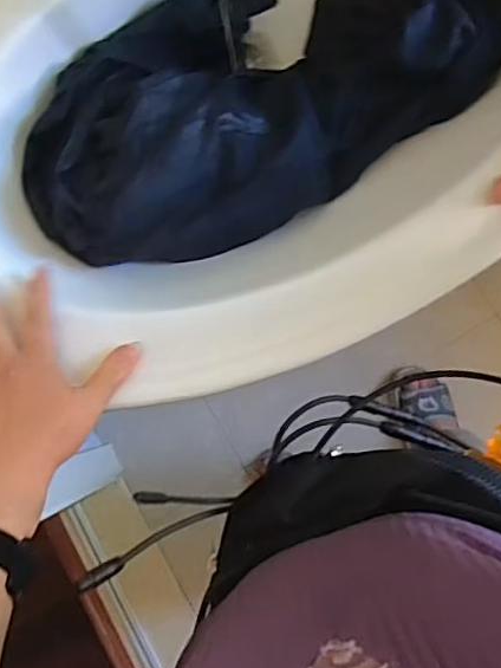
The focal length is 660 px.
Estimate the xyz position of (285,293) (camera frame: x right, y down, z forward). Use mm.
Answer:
(28, -33, 542)

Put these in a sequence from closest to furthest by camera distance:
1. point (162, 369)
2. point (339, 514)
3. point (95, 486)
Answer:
point (339, 514)
point (162, 369)
point (95, 486)

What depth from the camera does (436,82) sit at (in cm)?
55.5

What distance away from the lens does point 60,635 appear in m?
1.428

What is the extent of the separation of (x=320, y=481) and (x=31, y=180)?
364 millimetres

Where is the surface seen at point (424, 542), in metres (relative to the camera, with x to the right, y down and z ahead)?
(0.100, 0.120, 0.390)

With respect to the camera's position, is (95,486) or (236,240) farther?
(95,486)

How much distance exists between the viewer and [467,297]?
1.424 metres

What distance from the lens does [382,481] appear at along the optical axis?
0.475 metres

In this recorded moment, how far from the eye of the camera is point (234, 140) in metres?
0.550

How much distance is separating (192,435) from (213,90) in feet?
3.312

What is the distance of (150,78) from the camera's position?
565mm

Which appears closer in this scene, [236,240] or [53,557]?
[236,240]

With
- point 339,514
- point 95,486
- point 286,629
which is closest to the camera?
point 286,629

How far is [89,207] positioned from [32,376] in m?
0.140

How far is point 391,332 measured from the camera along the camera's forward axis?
1402 mm

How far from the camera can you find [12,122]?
569mm

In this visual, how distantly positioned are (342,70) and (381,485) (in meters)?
0.366

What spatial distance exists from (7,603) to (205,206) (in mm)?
316

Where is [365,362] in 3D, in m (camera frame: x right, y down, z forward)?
(0.244, 0.060, 1.422)

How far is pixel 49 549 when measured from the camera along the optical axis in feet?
4.704

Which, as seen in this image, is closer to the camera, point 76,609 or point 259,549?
point 259,549

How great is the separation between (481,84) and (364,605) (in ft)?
1.465
